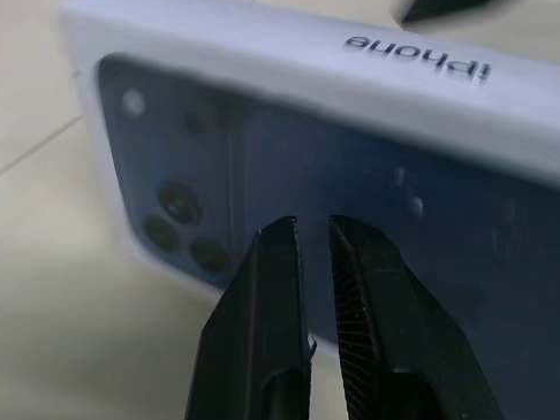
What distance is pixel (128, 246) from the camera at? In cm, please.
about 16.8 cm
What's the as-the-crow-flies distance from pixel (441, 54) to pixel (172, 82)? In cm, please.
about 6.3 cm
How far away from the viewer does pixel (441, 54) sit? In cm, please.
about 9.6 cm
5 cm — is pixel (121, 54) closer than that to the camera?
no
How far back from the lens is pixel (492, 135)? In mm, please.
about 79 mm
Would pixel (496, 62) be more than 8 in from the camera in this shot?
no
